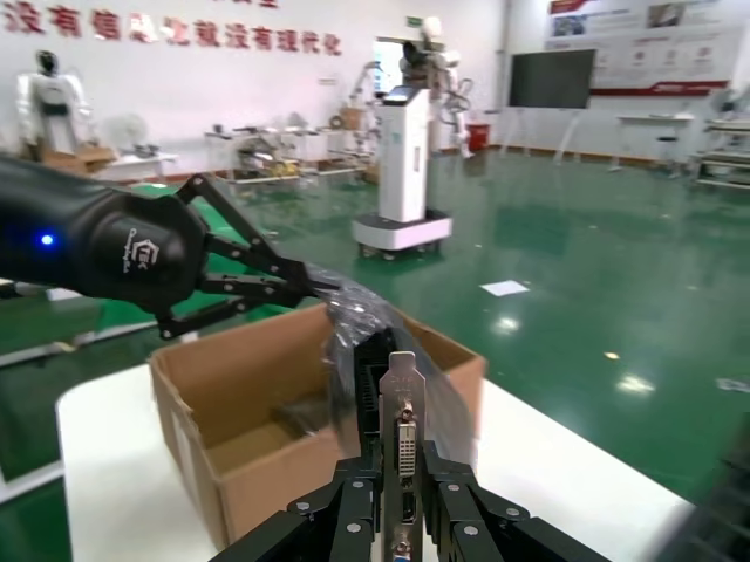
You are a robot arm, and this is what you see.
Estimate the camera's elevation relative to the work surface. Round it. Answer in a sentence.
The camera is at 46 cm.
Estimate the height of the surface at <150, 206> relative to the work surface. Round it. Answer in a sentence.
It's 39 cm up.
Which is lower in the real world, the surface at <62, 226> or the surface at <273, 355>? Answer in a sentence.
It's the surface at <273, 355>.
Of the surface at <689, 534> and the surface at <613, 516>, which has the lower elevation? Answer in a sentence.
It's the surface at <613, 516>.
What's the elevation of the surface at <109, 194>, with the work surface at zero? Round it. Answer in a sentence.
It's 40 cm up.
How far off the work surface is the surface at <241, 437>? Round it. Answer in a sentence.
It's 0 cm up.
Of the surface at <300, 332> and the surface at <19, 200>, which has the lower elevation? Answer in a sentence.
The surface at <300, 332> is lower.
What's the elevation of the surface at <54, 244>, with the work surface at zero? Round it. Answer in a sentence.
Its height is 37 cm.
